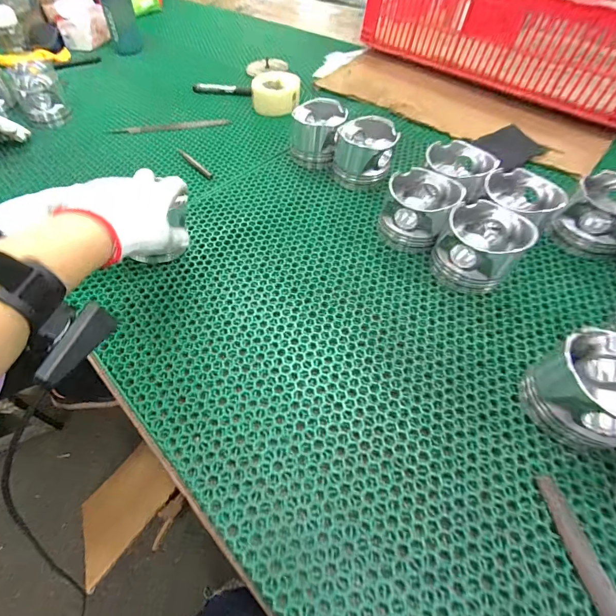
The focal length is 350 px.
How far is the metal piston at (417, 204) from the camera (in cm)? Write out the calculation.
Opposite edges: (432, 171), (405, 251)
Real size ≈ 11.3 cm
Size in the image = √((432 - 405)² + (251 - 171)²) = 84 px
Depth = focal length · real size / size in the image = 350 · 11.3 / 84 = 47.1 cm
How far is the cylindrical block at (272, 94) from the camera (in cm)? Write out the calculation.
Opposite edges: (251, 94), (300, 94)
Real size ≈ 10.0 cm
Size in the image = 300 - 251 = 49 px
Depth = focal length · real size / size in the image = 350 · 10.0 / 49 = 71.4 cm
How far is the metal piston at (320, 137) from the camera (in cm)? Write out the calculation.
Opposite edges: (319, 97), (319, 170)
Real size ≈ 12.2 cm
Size in the image = 170 - 97 = 73 px
Depth = focal length · real size / size in the image = 350 · 12.2 / 73 = 58.5 cm
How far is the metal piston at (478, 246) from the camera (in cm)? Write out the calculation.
Opposite edges: (502, 207), (459, 292)
Real size ≈ 11.5 cm
Size in the image = √((502 - 459)² + (292 - 207)²) = 95 px
Depth = focal length · real size / size in the image = 350 · 11.5 / 95 = 42.4 cm
